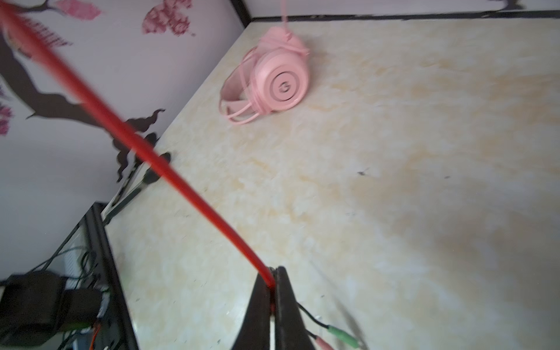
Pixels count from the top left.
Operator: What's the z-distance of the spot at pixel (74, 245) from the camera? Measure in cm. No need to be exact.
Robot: 53 cm
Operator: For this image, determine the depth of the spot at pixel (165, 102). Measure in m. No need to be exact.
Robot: 0.62 m
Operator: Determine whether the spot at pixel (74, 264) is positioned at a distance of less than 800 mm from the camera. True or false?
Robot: True
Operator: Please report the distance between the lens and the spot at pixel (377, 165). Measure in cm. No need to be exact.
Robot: 28 cm
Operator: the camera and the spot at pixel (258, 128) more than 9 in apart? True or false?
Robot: True
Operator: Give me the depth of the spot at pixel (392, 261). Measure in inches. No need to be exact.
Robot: 9 in
